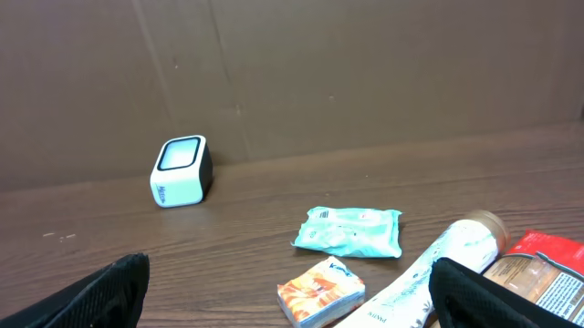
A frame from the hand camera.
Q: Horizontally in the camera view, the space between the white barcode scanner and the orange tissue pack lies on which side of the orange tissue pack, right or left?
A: left
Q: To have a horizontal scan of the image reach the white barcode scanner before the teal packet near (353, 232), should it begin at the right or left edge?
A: left
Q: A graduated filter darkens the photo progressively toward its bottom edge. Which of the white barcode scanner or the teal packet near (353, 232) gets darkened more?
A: the teal packet
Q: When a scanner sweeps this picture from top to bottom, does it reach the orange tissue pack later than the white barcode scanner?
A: yes
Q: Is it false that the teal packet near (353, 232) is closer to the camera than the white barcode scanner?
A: no
